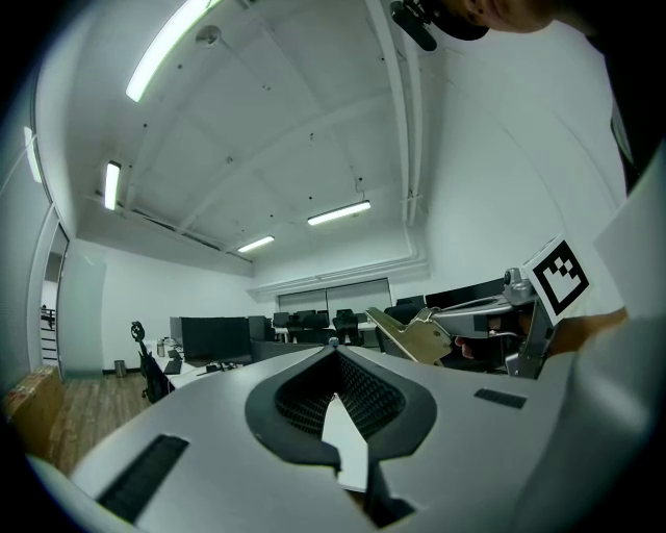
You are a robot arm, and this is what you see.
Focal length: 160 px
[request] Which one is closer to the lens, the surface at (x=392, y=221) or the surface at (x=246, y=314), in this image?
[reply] The closer one is the surface at (x=392, y=221).
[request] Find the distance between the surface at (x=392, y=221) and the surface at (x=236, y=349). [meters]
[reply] Best guess: 3.82m.
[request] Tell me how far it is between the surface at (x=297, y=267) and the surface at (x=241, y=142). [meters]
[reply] About 3.25m, straight-line.
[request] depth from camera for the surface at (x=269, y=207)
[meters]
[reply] The surface at (x=269, y=207) sits about 3.12m away.
